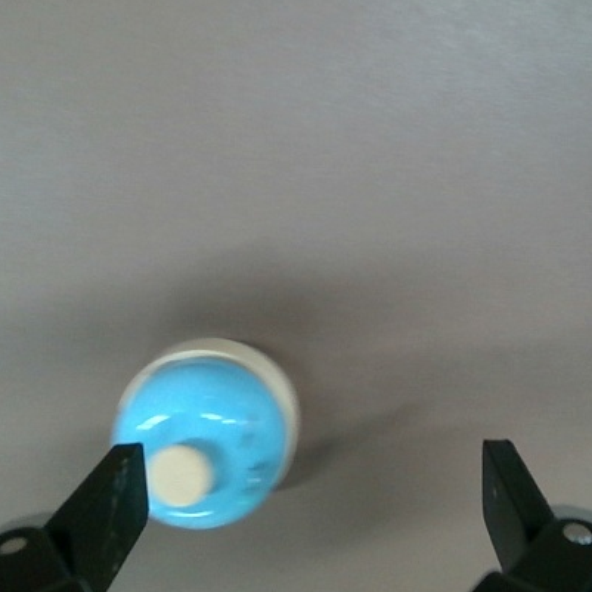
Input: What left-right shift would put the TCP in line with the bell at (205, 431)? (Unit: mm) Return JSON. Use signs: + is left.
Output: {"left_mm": 30}
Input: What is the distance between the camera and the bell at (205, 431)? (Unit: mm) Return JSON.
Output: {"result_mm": 159}
